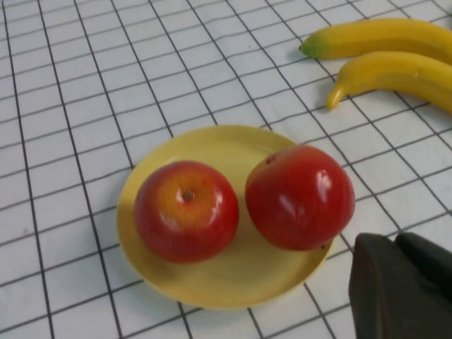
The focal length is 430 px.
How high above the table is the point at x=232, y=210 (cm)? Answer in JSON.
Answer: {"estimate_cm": 6.2}
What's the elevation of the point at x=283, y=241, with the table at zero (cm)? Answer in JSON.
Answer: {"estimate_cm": 4.9}
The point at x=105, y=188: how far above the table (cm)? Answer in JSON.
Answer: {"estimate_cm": 0.0}
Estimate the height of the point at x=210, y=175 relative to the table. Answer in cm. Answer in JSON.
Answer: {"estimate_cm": 7.7}
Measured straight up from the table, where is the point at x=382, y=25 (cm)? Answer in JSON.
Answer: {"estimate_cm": 3.2}
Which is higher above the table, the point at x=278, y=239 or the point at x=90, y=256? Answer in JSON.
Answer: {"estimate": "point at x=278, y=239"}
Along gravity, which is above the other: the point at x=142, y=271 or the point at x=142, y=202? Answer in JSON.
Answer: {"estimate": "point at x=142, y=202"}
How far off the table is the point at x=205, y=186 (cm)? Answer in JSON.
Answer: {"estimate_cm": 7.9}
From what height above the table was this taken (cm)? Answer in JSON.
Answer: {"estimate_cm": 32.2}
